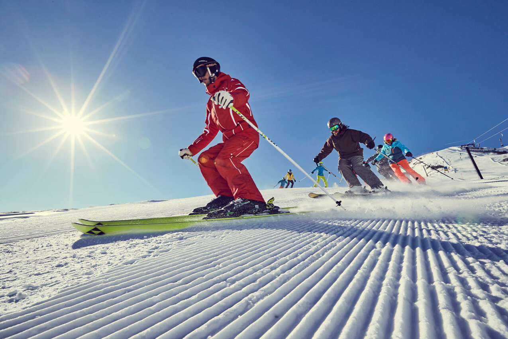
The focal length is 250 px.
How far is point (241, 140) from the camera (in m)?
2.086
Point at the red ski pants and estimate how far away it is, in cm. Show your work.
Pixel: (230, 168)
Edge pixels: (220, 142), (240, 197)
Apparent span = sqrt((240 - 220)^2 + (197 - 142)^2) = 59 px
Real span ≈ 46.8 cm
Depth = focal length * real span / apparent span = 250 * 46.8 / 59 = 198.3 cm
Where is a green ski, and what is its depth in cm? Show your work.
Pixel: (163, 225)
Edge pixels: (72, 225), (310, 211)
Apparent span = sqrt((310 - 72)^2 + (225 - 211)^2) = 238 px
Real span ≈ 151.0 cm
Depth = focal length * real span / apparent span = 250 * 151.0 / 238 = 158.6 cm
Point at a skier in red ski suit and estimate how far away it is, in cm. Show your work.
Pixel: (233, 139)
Edge pixels: (216, 61), (244, 211)
Apparent span = sqrt((244 - 216)^2 + (211 - 61)^2) = 153 px
Real span ≈ 124.7 cm
Depth = focal length * real span / apparent span = 250 * 124.7 / 153 = 203.8 cm
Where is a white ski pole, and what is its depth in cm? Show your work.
Pixel: (285, 155)
Edge pixels: (229, 106), (345, 209)
Apparent span = sqrt((345 - 229)^2 + (209 - 106)^2) = 155 px
Real span ≈ 118.5 cm
Depth = focal length * real span / apparent span = 250 * 118.5 / 155 = 191.1 cm
